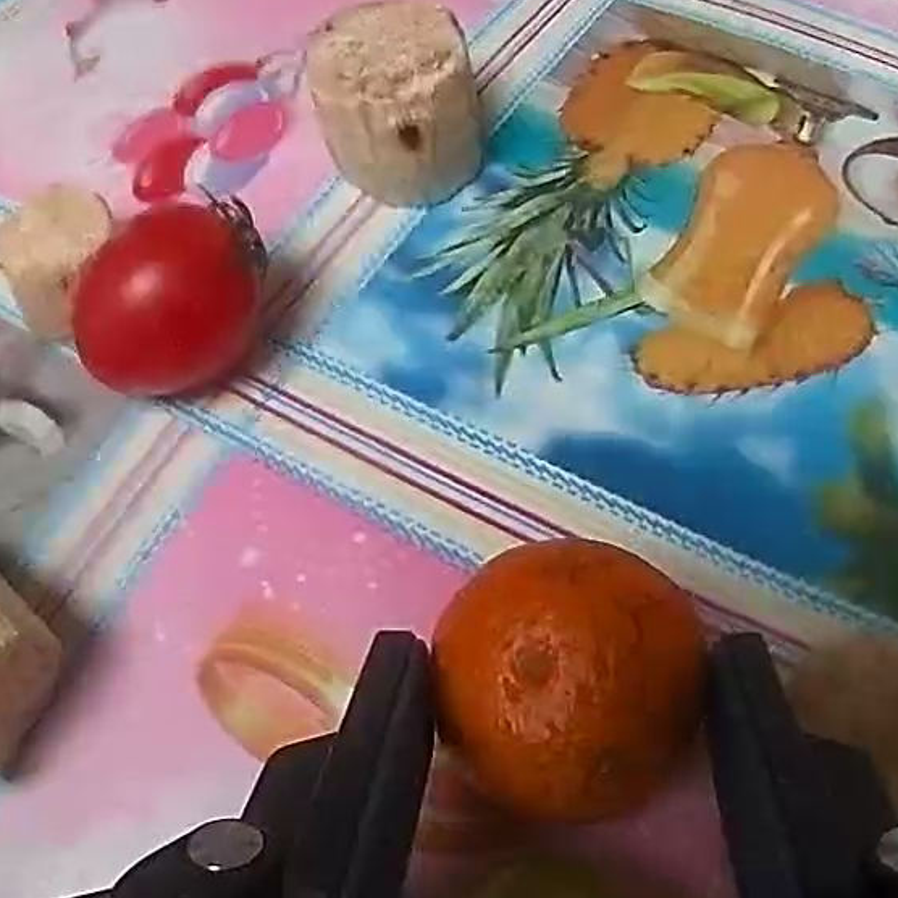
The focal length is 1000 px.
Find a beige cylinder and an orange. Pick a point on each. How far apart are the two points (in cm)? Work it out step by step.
Beige cylinder: at (390, 84), depth ≈ 17.1 cm
Orange: at (569, 653), depth ≈ 11.1 cm
Gap across the image ≈ 9.1 cm
Depth gap = 17.1 − 11.1 = 6.0 cm
Total distance = √(gap across the image² + depth gap²) = √(9.1² + 6.0²) = 10.9 cm
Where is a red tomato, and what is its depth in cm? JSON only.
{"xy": [165, 304], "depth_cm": 14.6}
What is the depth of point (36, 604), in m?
0.143
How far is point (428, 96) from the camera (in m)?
0.172
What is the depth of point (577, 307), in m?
0.176
